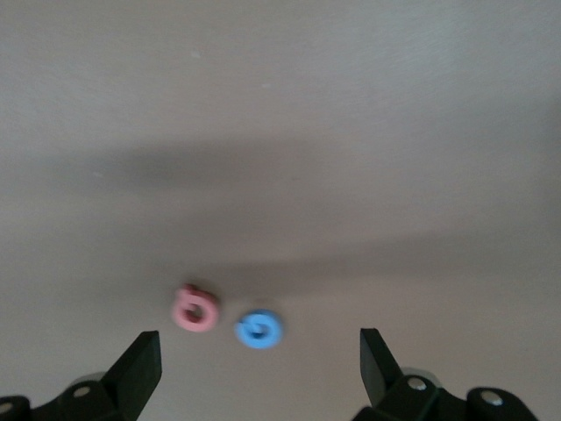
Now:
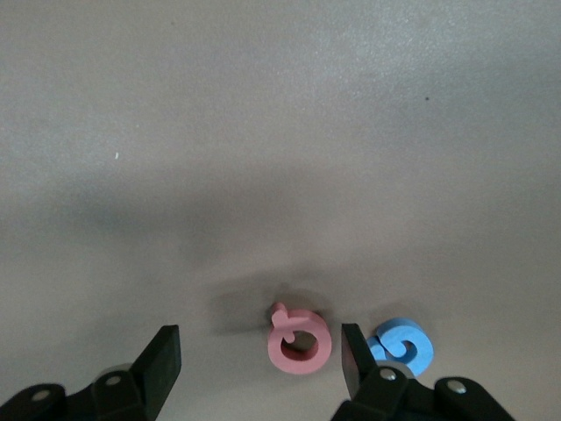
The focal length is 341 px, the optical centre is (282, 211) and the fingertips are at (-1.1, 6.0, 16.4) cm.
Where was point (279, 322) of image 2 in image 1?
[182, 296]
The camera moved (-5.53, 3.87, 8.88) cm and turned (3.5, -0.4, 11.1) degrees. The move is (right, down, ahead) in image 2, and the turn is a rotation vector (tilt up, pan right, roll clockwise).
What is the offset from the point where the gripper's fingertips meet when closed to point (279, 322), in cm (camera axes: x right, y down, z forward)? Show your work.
In image 1: (182, 296)
Lens distortion: small
Without the rotation = (182, 296) rotated by (-3.5, 0.4, -11.1) degrees = (203, 336)
Parallax in x = 203 − 279 = -76 px
Pixels from centre = 203 − 282 = -79 px
Depth = (focal length × move right − pixels from centre × move ahead) / parallax = (341 × (-5.53) − (-79) × 8.88) / (-76) = (-1885.73 − (-701.52)) / (-76) = -1184.21 / (-76) = 15.6 cm
Right of the camera = (x − centre x) × depth / focal length = (279 − 282) × 15.6 / 341 = -0.1 cm
Down from the camera = (y − centre y) × depth / focal length = (322 − 211) × 15.6 / 341 = 5.1 cm
Offset = (right, down, depth) − fingertips = (-0.1, 5.1, 15.6) − (-1.1, 6.0, 16.4) = (1.0, -0.9, -0.8) cm
Between the fingers? yes
